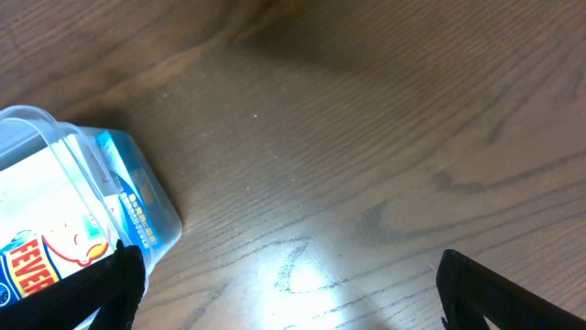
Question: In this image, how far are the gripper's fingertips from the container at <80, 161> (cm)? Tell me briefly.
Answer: Measured from the fingertips, the container at <80, 161> is 15.7 cm away.

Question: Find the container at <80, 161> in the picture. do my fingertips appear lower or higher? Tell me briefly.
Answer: In the picture, the fingertips appear lower than the container at <80, 161>.

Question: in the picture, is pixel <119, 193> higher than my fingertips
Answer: Yes.

